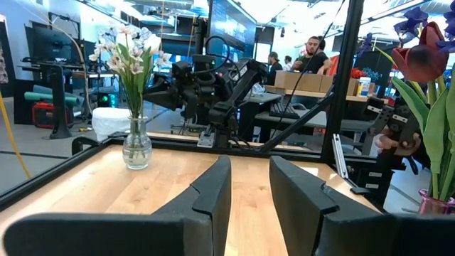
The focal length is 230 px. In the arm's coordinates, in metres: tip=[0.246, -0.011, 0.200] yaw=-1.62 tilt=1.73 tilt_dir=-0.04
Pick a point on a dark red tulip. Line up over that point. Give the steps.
Dark red tulip: at (421, 60)
Spot straight below the gripper: below the picture
Error right in the picture ≈ 0.163 m
Error up in the picture ≈ 0.118 m
Picture right, in the arm's axes = (cos(yaw), sin(yaw)) = (cos(-1.62), sin(-1.62)) = (-0.049, -0.999)
Picture up, in the arm's axes = (-sin(yaw), cos(yaw)) = (0.999, -0.049)
Move = error right × picture right + error up × picture up = 0.163 × (-0.049, -0.999) + 0.118 × (0.999, -0.049) = (0.110, -0.169) m
Goal = tip + move = (0.246, -0.011) + (0.110, -0.169) = (0.356, -0.180) m
Length of the move = √(0.110² + (-0.169)²) = 0.202 m
Lined up to begin with (within 0.02 m)? 0.202 ≥ 0.02, so no
